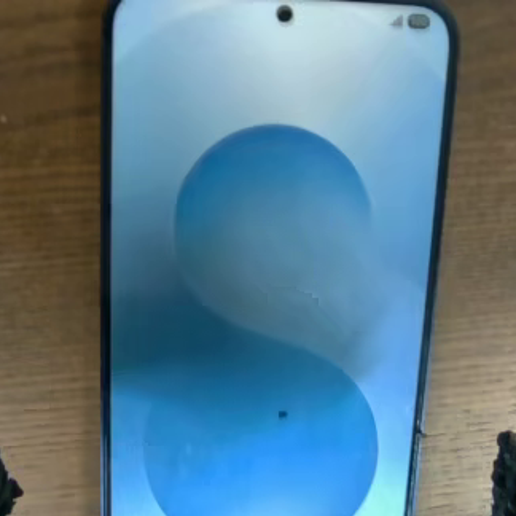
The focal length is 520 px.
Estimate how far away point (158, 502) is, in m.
0.12
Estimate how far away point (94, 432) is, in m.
0.13
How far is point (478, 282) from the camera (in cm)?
12.9
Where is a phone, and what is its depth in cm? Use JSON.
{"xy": [276, 132], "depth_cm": 11.3}
